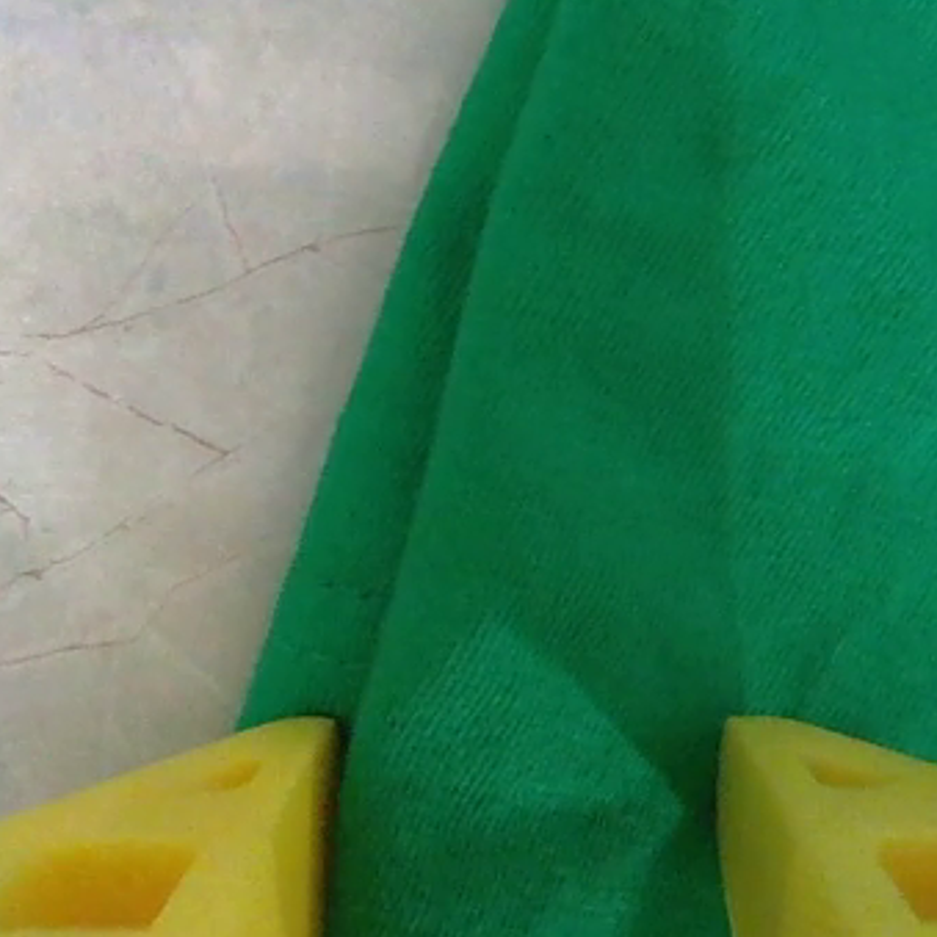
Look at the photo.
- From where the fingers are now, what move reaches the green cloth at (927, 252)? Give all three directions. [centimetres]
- Head 3.5 centimeters right, 3.9 centimeters up and 2.3 centimeters forward.
